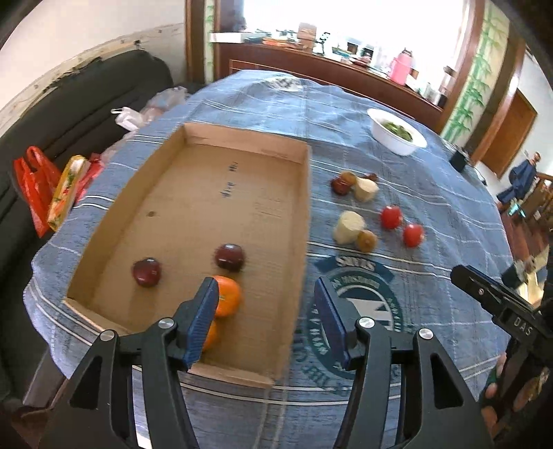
Would you say the cardboard tray located at x=194, y=214 or point x=100, y=326 is farther from the camera? Answer: the cardboard tray located at x=194, y=214
Verify: point x=304, y=99 has smaller depth from the camera than point x=124, y=147. Reply YES or NO. Answer: NO
From this vantage point, how far off is point x=203, y=147? No need to be exact. Answer: 32 centimeters
I need to know if point x=82, y=219 is closer than 8.7 centimeters to the camera. Reply YES or NO. Answer: NO
Depth of point x=280, y=276 from the viewer? No need to be exact. Answer: 21 centimeters
